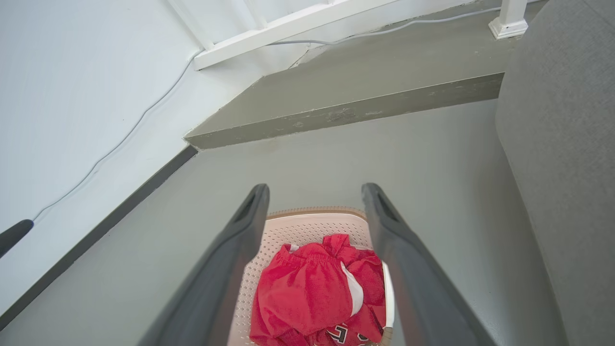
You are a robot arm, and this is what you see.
Guess how far point 396,195 is from the lens.
Answer: Its depth is about 464 millimeters.
